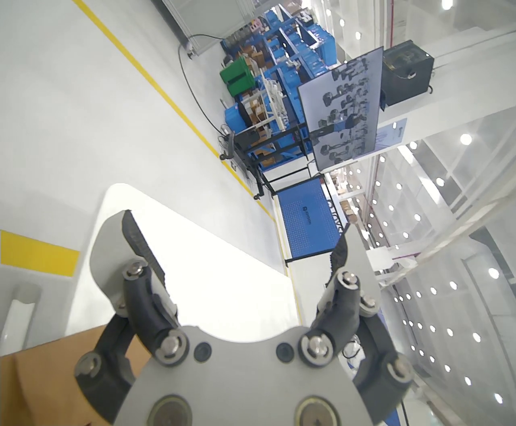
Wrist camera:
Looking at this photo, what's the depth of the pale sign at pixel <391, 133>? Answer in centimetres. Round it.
approximately 300 centimetres
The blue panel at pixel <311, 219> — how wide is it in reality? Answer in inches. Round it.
approximately 35 inches
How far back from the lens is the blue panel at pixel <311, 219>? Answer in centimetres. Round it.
approximately 376 centimetres
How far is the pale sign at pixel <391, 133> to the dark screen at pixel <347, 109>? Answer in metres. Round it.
approximately 1.56 metres
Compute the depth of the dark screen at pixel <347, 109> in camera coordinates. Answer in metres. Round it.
approximately 2.07 metres
